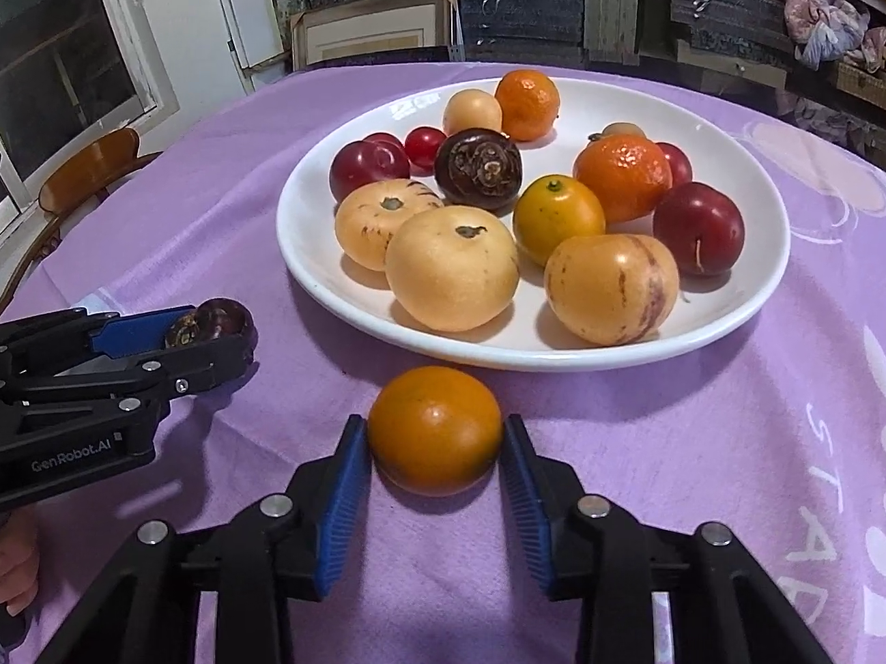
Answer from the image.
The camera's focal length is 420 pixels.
Q1. I need the width of the orange fruit.
A) 21 millimetres
B) 38 millimetres
C) 12 millimetres
D) 68 millimetres
A1. B

Q2. What's the z-distance of the wooden chair from the camera?
A) 296 millimetres
B) 1104 millimetres
C) 712 millimetres
D) 460 millimetres
A2. C

Q3. Measure the straight-line distance from the wooden chair at pixel (84, 181) to the orange fruit at pixel (433, 429).
A) 6018 millimetres
B) 1108 millimetres
C) 1948 millimetres
D) 3424 millimetres
A3. B

Q4. the depth at the orange fruit?
A) 106 millimetres
B) 12 millimetres
C) 25 millimetres
D) 51 millimetres
A4. A

